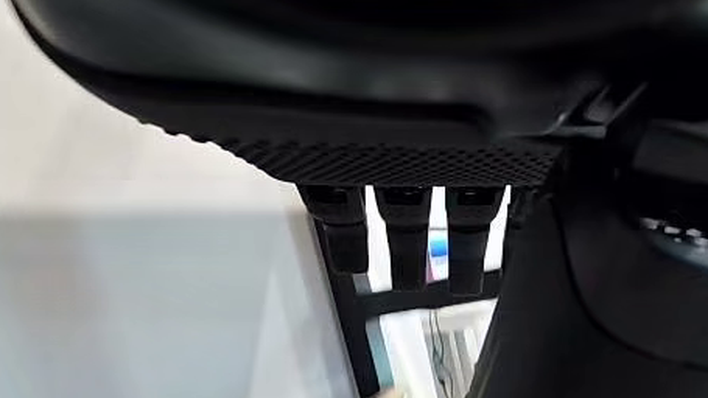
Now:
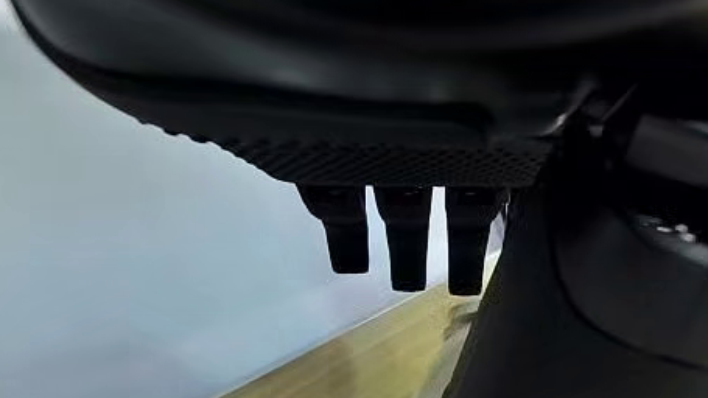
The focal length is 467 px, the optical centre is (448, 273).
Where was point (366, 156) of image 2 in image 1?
on the gripper
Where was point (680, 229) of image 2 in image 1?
on the gripper
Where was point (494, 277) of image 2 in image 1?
on the gripper
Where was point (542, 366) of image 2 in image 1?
on the gripper
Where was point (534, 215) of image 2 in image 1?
on the gripper
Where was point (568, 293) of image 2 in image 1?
on the gripper
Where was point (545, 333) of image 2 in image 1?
on the gripper
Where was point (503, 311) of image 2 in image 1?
on the gripper
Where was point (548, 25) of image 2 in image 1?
on the gripper
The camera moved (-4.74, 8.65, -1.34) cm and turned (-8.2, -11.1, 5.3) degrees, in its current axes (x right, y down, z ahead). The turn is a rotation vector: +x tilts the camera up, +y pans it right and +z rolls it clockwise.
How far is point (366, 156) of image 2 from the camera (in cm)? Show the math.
In image 1: it moves with the camera, so can't triangulate
Estimated depth ≈ 7.4 cm
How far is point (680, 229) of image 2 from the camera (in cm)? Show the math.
In image 1: it moves with the camera, so can't triangulate
Estimated depth ≈ 5.6 cm
